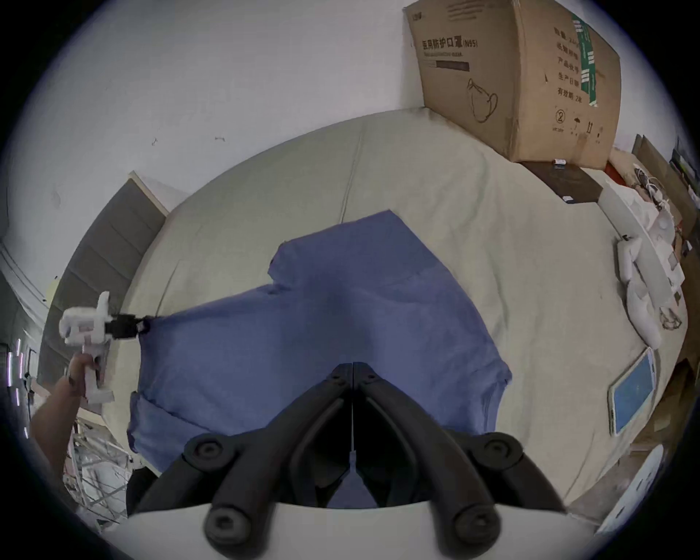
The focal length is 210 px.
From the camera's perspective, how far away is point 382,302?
234mm

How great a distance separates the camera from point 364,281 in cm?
24.9

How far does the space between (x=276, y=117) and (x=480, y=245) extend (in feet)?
3.022

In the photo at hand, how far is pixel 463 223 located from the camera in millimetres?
267

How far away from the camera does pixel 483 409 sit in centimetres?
14.5

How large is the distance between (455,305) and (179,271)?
2.009ft

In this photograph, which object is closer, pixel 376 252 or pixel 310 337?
pixel 310 337

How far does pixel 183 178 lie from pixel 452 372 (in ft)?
4.365

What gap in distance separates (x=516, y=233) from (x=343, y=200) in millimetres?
297

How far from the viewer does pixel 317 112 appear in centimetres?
68.0

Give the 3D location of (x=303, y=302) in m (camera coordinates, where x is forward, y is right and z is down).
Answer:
(0.258, -0.059, 0.028)

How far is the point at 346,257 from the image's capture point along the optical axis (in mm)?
278

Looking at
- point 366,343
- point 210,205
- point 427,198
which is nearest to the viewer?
point 366,343

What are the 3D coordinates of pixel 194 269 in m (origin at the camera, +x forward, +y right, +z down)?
(0.404, -0.371, -0.026)

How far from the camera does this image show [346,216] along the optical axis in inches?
13.23

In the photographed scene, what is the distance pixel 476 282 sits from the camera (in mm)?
217

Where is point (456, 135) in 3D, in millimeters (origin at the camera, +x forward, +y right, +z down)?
(434, 296, -402)

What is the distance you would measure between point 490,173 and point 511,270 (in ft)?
0.785

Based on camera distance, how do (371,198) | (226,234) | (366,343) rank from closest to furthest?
1. (366,343)
2. (371,198)
3. (226,234)

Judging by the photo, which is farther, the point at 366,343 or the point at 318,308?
the point at 318,308

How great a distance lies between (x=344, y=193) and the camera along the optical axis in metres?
0.376

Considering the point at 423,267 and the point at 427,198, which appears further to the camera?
the point at 427,198

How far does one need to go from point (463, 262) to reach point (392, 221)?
12.3 cm
